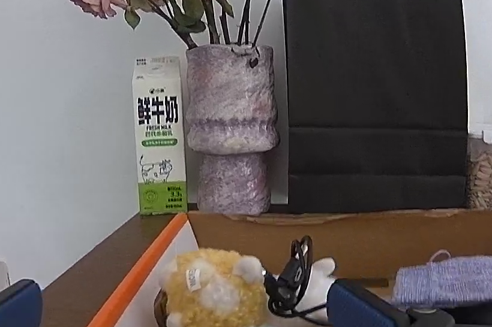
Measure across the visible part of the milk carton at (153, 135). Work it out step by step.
True size ≈ 7.1 cm
Edge pixels: (135, 136), (183, 134)
Apparent size = √((183 − 135)² + (136 − 134)²) = 48 px
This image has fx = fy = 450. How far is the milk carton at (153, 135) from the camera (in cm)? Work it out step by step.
Distance from the camera = focal length × true size / apparent size = 450 × 7.1 / 48 = 66.6 cm
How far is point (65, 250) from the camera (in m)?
0.85
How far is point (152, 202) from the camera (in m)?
0.67
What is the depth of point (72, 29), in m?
0.76
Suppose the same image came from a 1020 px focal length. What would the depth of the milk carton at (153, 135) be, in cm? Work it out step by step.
Distance from the camera = focal length × true size / apparent size = 1020 × 7.1 / 48 = 150.9 cm
